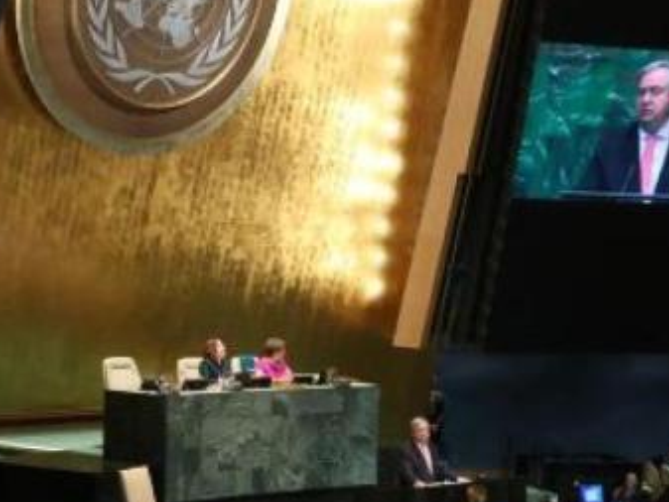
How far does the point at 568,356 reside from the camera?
30258 millimetres

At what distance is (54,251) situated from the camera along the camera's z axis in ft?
78.6

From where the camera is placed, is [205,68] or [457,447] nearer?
[205,68]

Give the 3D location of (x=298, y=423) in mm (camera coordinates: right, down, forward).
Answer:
(-306, 1480, 21886)

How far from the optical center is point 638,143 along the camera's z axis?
25.8 meters

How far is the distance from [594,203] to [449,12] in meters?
2.68

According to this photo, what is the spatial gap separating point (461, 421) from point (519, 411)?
799 mm

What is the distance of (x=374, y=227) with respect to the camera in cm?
2681

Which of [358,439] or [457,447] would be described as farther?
[457,447]

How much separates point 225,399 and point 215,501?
84cm

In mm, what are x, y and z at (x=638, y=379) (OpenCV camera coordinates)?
(3670, 1558, 30725)

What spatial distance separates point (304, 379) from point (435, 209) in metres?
4.10

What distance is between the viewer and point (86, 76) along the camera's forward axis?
23692 millimetres

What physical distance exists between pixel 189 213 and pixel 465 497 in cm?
571

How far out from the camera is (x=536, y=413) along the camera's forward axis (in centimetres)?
3006

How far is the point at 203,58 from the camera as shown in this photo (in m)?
24.7

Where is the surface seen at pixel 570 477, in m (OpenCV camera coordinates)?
(2.54, 2.43, 27.35)

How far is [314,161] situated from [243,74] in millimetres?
1397

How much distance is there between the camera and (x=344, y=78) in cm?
2608

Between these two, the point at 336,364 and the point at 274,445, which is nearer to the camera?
the point at 274,445

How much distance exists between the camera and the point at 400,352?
27458 mm
